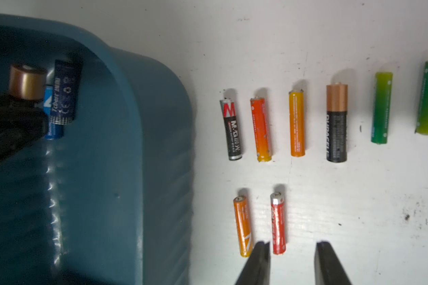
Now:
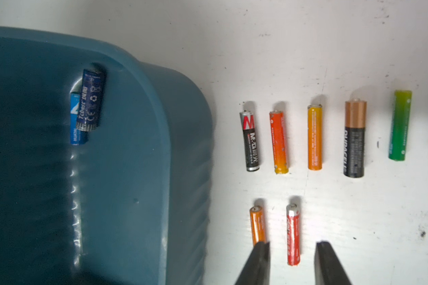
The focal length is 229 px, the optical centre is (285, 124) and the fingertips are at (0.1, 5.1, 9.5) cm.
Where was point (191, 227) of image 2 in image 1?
[172, 219]
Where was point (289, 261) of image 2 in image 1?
[275, 250]
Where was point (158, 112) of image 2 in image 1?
[128, 97]
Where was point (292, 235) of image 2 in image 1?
[276, 224]
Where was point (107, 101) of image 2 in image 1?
[83, 93]
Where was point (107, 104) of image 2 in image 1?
[83, 96]
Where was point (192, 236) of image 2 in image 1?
[174, 228]
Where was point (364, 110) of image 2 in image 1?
[345, 93]
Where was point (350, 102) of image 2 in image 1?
[331, 86]
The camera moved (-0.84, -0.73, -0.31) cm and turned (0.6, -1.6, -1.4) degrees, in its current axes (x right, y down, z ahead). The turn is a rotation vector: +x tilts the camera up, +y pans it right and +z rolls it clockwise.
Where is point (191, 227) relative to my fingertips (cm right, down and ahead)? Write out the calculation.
Same point in image 1: (172, 219)
Lens distortion: small
With the camera's turn undone = (172, 219) rotated by (-0.6, 1.6, 1.4) degrees = (177, 218)
Disparity in x = 177 - 191 = -14 px
Pixels from centre = 177 - 285 = -108 px
Depth = (focal length · move right - pixels from centre · move ahead) / disparity = (229 · (-0.84) - (-108) · (-0.31)) / (-14) = (-192.36 - 33.48) / (-14) = -225.84 / (-14) = 16.1 cm
Right of the camera ≈ -6.6 cm
Down from the camera ≈ 6.7 cm
From the fingertips = (right, down, depth) - fingertips = (-6.6, 6.7, 16.1) - (0.1, 5.1, 9.5) = (-6.7, 1.6, 6.6) cm
Would closing now pinch that exact spot? no
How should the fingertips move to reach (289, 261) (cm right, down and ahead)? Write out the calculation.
Same point in image 1: (275, 250)
Lens distortion: small
With the camera's turn undone = (275, 250) rotated by (-0.6, 1.6, 1.4) degrees = (278, 253)
Disparity in x = 278 - 289 = -11 px
Pixels from centre = 278 - 285 = -7 px
Depth = (focal length · move right - pixels from centre · move ahead) / disparity = (229 · (-0.84) - (-7) · (-0.31)) / (-11) = (-192.36 - 2.17) / (-11) = -194.53 / (-11) = 17.7 cm
Right of the camera ≈ 0.3 cm
Down from the camera ≈ 9.9 cm
From the fingertips = (right, down, depth) - fingertips = (0.3, 9.9, 17.7) - (0.1, 5.1, 9.5) = (0.2, 4.8, 8.2) cm
Would closing now pinch that exact spot? no
